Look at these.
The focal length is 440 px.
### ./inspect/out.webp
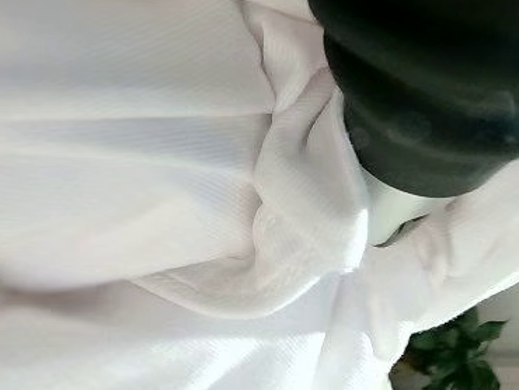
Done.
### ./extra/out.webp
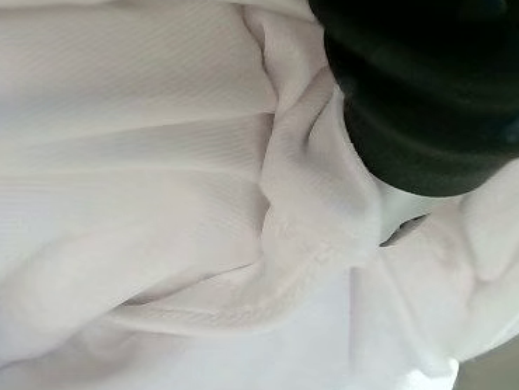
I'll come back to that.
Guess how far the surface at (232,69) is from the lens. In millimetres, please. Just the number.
76
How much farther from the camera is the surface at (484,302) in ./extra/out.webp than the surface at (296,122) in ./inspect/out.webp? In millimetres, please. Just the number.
27
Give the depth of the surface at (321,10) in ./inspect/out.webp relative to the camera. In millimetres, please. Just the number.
71
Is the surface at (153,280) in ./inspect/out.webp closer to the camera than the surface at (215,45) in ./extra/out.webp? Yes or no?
No
